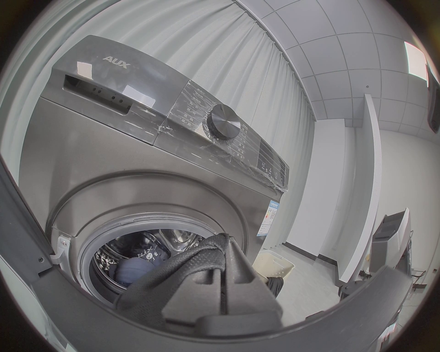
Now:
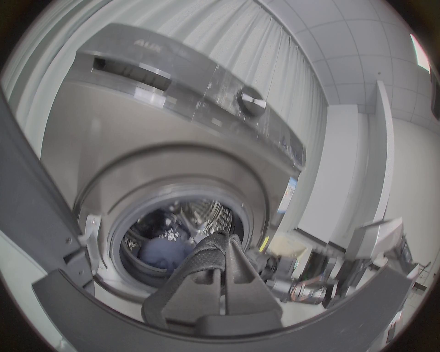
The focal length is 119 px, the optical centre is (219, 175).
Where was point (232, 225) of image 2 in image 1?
hidden
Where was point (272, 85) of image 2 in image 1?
[260, 102]
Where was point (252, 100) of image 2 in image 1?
[225, 120]
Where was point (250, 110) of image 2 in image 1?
[221, 132]
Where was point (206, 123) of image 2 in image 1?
[169, 148]
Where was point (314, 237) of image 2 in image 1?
[303, 251]
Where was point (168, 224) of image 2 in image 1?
[147, 242]
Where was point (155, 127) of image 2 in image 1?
[114, 153]
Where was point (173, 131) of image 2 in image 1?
[133, 157]
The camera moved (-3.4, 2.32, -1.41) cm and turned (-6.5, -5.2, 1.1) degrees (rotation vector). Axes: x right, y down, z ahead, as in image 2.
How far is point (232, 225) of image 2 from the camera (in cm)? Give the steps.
Same point in image 1: hidden, so can't triangulate
Depth ≈ 32.9 cm
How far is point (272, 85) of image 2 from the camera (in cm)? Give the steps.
Same point in image 1: (260, 102)
Lens distortion: too large to triangulate
Depth ≈ 88.6 cm
